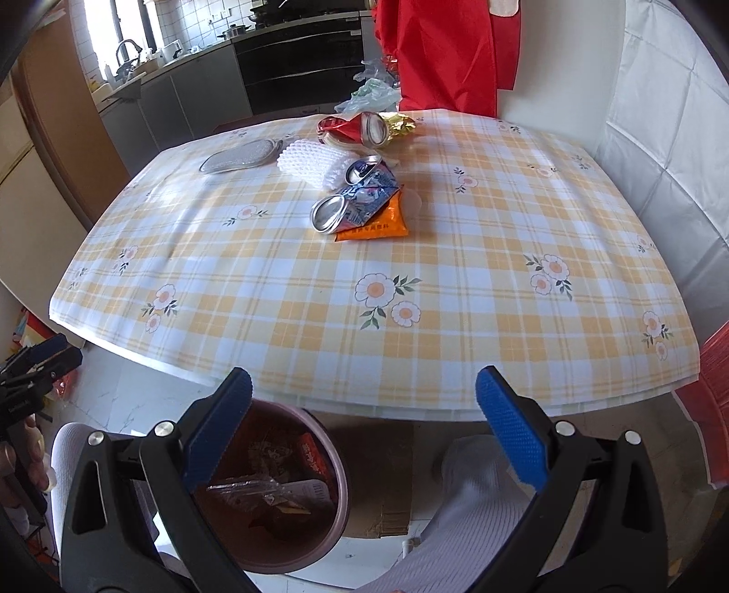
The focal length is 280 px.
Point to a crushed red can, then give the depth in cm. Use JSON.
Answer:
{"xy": [353, 129], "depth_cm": 32.7}

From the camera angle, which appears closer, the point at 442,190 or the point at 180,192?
the point at 442,190

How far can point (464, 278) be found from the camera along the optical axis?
10.66 inches

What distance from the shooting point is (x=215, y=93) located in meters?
1.513

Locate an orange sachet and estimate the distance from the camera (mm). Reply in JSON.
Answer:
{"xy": [378, 224], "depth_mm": 293}

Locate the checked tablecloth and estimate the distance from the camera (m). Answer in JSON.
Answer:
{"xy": [410, 283], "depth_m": 0.273}

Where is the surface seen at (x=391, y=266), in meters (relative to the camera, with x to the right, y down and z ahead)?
(0.027, -0.026, 0.286)

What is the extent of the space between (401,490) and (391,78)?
1.552 metres

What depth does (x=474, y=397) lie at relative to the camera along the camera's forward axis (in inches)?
8.09

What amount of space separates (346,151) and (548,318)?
0.324 m

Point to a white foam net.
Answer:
(317,167)

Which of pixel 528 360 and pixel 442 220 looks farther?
pixel 442 220

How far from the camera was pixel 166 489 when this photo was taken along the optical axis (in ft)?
0.131

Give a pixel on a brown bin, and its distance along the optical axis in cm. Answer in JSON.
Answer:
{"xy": [340, 465], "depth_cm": 27.2}

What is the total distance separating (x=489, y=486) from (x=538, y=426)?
12.05 inches

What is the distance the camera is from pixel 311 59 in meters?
1.387

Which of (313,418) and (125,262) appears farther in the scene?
(125,262)

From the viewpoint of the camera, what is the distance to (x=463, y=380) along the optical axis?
0.706ft

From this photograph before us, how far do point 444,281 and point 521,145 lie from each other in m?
0.392

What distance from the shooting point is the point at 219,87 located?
147.9cm

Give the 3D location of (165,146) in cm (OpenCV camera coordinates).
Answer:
(-124.8, -91.1, 124.4)

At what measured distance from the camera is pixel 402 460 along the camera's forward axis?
1.667 ft

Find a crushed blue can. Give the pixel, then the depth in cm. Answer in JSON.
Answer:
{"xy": [353, 196], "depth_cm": 30.7}
